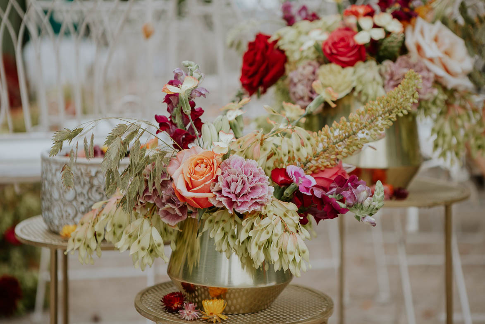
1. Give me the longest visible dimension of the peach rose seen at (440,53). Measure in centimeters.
14.3 centimeters, roughly.
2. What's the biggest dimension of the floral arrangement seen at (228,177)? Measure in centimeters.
I'd put the floral arrangement seen at (228,177) at 44.2 centimeters.
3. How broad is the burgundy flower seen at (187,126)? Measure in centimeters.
roughly 5.8 centimeters
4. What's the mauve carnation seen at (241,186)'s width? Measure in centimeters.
I'd put it at 6.8 centimeters.
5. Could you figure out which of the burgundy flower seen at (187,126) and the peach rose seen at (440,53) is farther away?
The more distant is the peach rose.
